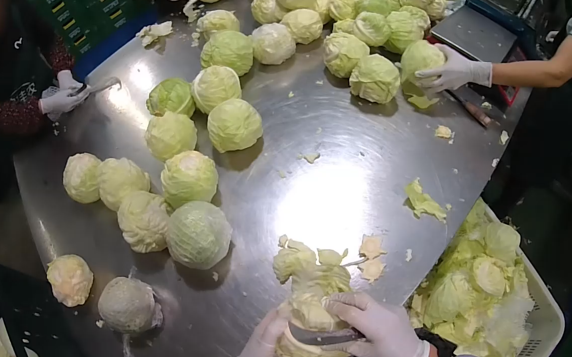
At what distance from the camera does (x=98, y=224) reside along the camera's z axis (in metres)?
0.705

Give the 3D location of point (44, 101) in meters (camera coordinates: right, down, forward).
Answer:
(-0.847, -0.285, 0.820)

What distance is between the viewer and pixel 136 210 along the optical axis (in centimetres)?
56.5

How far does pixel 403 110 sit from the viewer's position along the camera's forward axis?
755 mm

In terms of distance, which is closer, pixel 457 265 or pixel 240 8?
pixel 457 265

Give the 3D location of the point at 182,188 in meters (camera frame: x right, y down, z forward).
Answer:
(-0.205, 0.019, 0.594)

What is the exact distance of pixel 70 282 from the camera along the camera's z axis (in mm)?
529

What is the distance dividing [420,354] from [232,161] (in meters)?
0.579

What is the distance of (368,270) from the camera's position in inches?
22.37

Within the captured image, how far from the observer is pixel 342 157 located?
27.78 inches

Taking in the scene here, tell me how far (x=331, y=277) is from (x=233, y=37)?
633 mm

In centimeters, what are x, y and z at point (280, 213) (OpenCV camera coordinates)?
(-1.2, 7.4, 65.2)

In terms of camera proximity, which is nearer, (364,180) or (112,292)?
(112,292)

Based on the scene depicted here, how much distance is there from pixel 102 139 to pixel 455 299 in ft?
3.750

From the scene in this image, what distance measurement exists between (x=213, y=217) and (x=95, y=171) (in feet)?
1.130

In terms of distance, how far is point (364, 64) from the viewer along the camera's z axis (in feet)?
2.241

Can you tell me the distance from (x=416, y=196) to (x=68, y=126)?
3.722 ft

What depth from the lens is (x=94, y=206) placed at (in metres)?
0.724

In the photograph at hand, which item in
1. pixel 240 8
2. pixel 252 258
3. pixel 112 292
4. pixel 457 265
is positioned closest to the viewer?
pixel 112 292

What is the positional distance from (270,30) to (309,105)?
0.248 metres

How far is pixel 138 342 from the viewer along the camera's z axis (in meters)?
0.547

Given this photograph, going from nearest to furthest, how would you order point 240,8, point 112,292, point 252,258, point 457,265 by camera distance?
point 112,292 → point 252,258 → point 457,265 → point 240,8

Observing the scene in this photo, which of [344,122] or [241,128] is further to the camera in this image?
[344,122]
